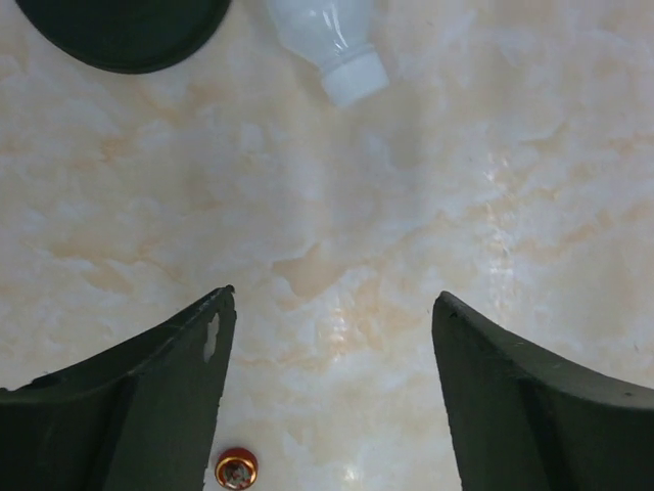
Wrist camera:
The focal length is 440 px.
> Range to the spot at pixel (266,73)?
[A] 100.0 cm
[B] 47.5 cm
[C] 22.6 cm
C
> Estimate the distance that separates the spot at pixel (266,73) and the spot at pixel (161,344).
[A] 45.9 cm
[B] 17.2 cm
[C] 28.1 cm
B
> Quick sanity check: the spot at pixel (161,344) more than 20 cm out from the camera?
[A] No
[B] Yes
A
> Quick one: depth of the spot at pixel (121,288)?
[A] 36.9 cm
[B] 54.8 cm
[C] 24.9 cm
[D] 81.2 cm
C
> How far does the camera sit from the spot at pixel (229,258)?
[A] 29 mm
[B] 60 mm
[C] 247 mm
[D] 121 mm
C
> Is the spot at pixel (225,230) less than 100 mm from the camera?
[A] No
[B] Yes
A
